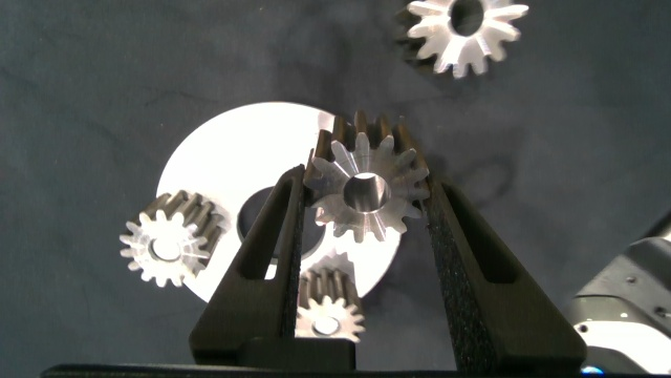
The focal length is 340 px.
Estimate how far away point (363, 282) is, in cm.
21.5
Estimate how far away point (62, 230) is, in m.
0.193
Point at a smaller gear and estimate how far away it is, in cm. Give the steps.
Pixel: (175, 230)
Edge pixels: (147, 206), (198, 270)
Size in the image = sqrt((198 - 147)**2 + (270 - 206)**2) = 82 px
True size ~ 4.0 cm
Depth = focal length * true size / size in the image = 340 * 4.0 / 82 = 16.6 cm
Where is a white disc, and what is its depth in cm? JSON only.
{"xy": [232, 159], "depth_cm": 18.0}
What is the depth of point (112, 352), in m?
0.225
